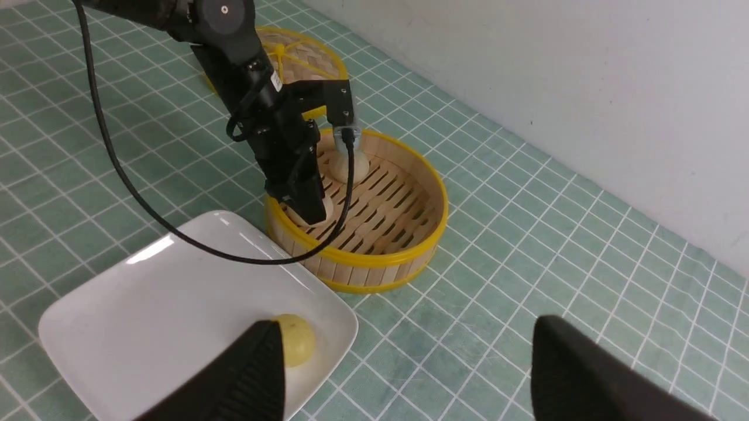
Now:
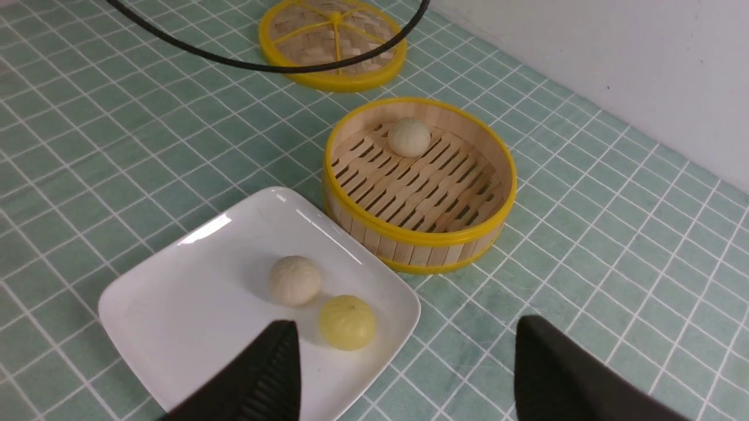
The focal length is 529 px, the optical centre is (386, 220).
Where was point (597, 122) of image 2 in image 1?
[521, 154]
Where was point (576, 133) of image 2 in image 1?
[502, 163]
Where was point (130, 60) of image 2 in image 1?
[72, 84]
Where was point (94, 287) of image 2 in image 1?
[33, 309]
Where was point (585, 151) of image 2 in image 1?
[511, 180]
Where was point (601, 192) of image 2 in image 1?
[524, 218]
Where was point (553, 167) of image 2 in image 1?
[482, 194]
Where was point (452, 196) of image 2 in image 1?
[389, 220]
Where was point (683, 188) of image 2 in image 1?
[598, 214]
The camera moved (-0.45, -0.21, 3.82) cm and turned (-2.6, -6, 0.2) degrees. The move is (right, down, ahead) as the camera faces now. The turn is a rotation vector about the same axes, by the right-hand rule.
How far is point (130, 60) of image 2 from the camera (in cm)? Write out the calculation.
Same point in image 1: (72, 84)
Lens distortion: small
With the camera's turn undone = (72, 84) rotated by (2.6, 6, -0.2) degrees = (139, 67)
Shift in x = 139 - 130 = 9 px, too small to triangulate
Estimated depth: about 75.5 cm
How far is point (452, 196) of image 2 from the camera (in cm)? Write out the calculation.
Same point in image 1: (389, 220)
Lens distortion: small
With the camera's turn undone = (389, 220) rotated by (2.6, 6, -0.2) degrees = (445, 196)
Shift in x = 445 - 452 = -7 px, too small to triangulate
Estimated depth: about 63.6 cm
